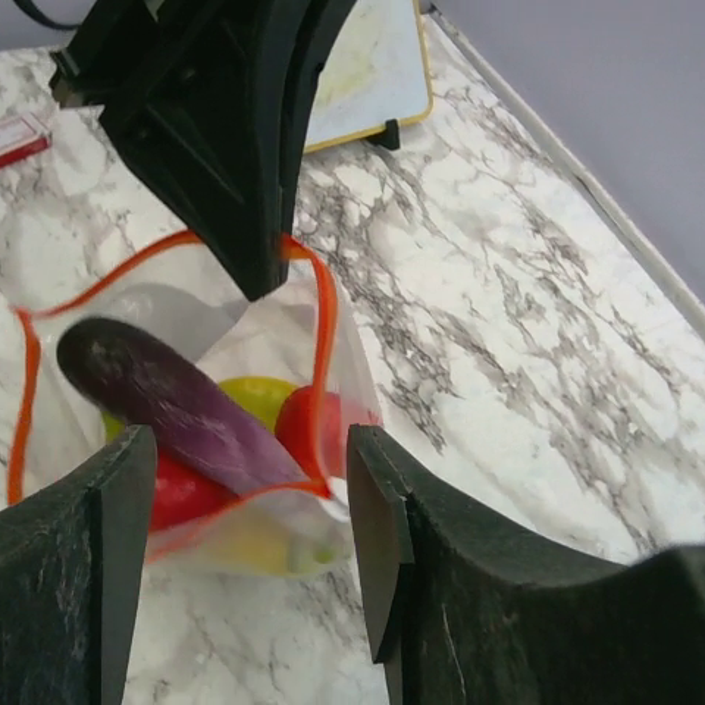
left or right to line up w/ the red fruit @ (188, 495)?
left
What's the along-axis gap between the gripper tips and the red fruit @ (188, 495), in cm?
3.1 centimeters
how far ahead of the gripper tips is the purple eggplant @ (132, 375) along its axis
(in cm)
6.5 centimeters
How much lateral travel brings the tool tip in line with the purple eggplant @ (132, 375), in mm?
48 millimeters left
